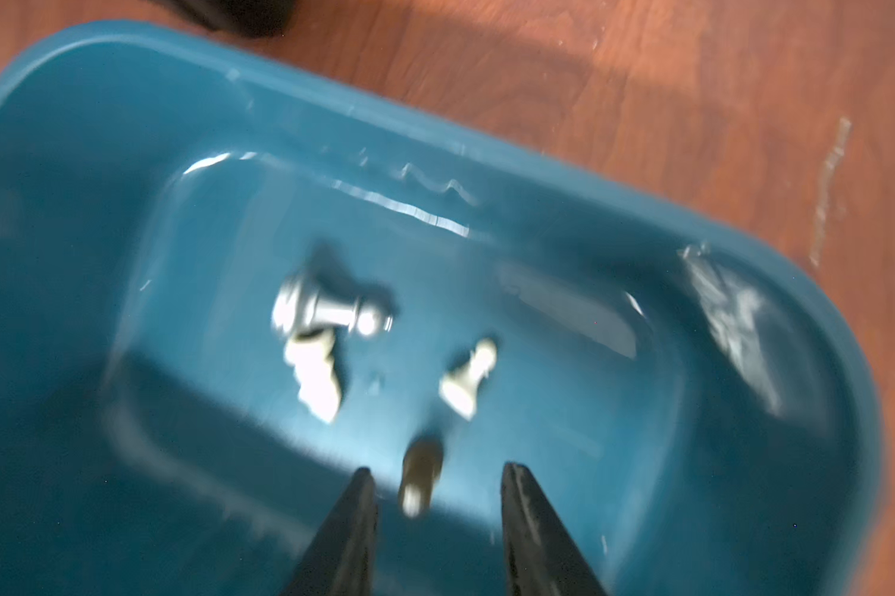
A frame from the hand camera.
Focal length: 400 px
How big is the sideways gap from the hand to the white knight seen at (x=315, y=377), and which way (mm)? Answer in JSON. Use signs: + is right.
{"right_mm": -52}
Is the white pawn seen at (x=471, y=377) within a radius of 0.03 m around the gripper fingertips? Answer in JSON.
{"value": false}
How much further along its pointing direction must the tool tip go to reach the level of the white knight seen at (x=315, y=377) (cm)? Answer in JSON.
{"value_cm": 6.0}
